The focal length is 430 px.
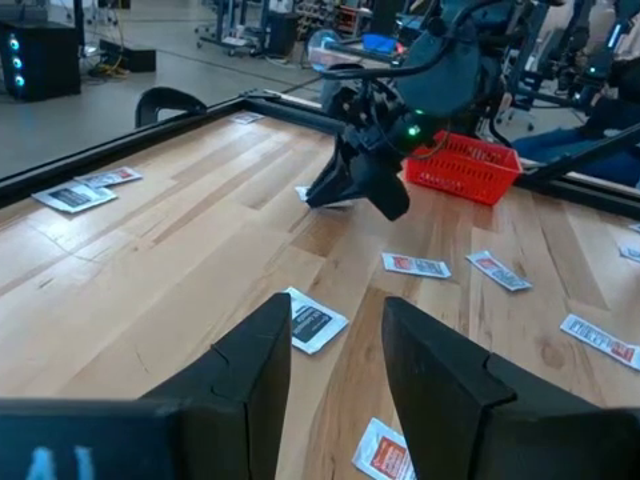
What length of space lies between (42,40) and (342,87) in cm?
312.5

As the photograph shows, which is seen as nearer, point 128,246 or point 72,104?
point 128,246

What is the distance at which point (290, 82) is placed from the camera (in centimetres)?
370.9

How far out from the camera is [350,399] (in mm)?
270

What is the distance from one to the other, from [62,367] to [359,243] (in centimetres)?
27.9

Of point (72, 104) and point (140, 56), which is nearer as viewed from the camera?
point (72, 104)

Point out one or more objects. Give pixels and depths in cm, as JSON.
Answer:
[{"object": "packet", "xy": [312, 320], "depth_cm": 32.7}]

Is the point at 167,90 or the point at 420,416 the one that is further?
the point at 167,90

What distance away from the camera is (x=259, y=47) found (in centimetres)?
431.4

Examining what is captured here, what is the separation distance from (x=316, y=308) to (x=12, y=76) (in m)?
3.308

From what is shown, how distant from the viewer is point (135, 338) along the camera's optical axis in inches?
11.03

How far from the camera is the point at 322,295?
355 millimetres

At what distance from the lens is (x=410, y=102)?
353 mm

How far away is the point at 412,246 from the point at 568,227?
0.273 m

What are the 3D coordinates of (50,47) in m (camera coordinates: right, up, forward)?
(-1.762, 1.256, 2.745)

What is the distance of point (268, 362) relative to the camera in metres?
0.069

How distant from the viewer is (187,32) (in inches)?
202.03

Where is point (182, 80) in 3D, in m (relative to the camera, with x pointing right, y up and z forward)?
(-1.066, 1.227, 3.297)
